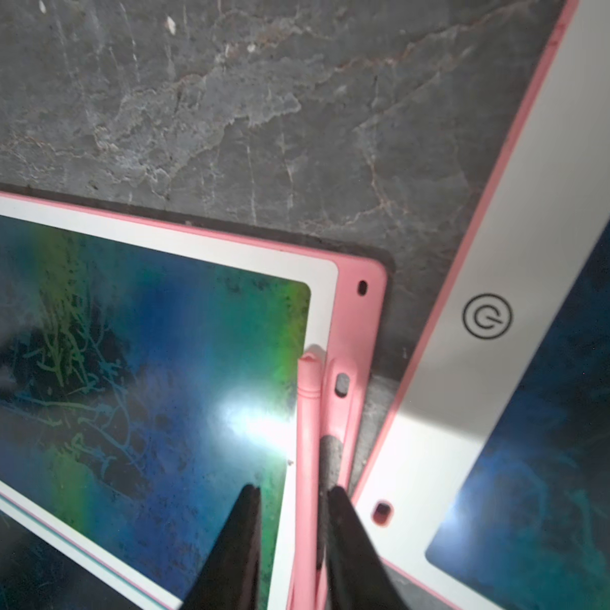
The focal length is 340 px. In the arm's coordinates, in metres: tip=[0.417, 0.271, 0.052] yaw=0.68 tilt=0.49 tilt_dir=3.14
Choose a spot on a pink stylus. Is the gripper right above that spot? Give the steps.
Pink stylus: pixel (309, 363)
Going straight down, the gripper lands at: (339, 436)
Offset right in the image ≈ -0.010 m
Offset up in the image ≈ 0.027 m
Image right, in the arm's axes = (cos(yaw), sin(yaw)) = (cos(0.68), sin(0.68)) = (0.778, 0.629)
Image up, in the arm's axes = (-sin(yaw), cos(yaw)) = (-0.629, 0.778)
Move = offset right · image right + offset up · image up = -0.010 · (0.778, 0.629) + 0.027 · (-0.629, 0.778) = (-0.025, 0.015) m
Goal = tip + move = (0.417, 0.271) + (-0.025, 0.015) = (0.392, 0.286) m
Distance to move = √((-0.025)² + 0.015²) = 0.029 m
Lined up (within 0.02 m)? 0.029 ≥ 0.02, so no
